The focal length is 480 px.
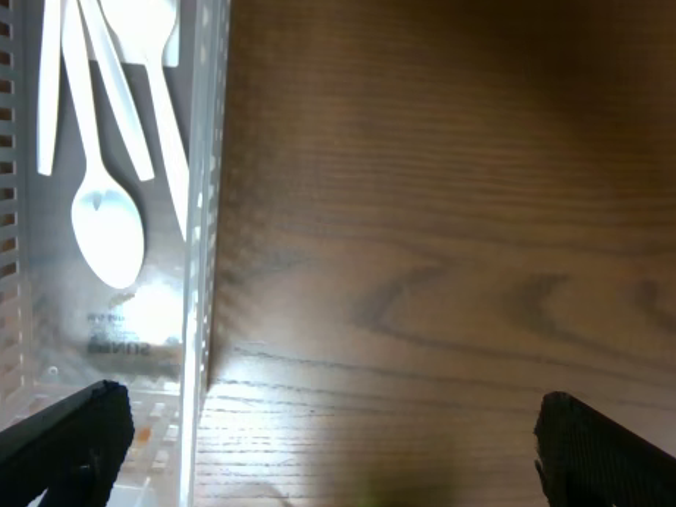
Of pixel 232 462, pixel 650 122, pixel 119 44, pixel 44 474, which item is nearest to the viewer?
pixel 44 474

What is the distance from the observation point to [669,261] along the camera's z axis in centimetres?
29.1

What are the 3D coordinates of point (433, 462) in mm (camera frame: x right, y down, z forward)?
(62, 136, 311)

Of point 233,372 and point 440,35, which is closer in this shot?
point 440,35

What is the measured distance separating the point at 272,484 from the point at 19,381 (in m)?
0.165

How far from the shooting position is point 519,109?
0.266 meters

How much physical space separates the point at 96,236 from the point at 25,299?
5.7 cm

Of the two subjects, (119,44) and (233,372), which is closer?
(119,44)

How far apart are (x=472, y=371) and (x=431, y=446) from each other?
0.057m

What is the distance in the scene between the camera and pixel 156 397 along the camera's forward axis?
11.21 inches

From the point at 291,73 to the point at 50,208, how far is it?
0.151 meters

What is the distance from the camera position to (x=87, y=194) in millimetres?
253

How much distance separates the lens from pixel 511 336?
295 mm

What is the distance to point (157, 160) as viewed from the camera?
255 millimetres

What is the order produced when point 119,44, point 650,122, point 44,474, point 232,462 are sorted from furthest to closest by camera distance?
1. point 232,462
2. point 650,122
3. point 119,44
4. point 44,474

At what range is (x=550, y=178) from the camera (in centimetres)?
27.6

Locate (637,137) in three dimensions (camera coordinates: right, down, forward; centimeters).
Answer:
(17.2, -6.7, 27.4)

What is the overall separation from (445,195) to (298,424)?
0.546ft

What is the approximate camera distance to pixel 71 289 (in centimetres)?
26.8

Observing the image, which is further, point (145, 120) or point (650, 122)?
point (650, 122)

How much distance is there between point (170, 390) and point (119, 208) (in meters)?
0.112

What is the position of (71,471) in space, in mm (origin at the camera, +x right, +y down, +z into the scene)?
(-43, 35, 76)

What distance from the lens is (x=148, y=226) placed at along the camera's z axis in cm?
26.2
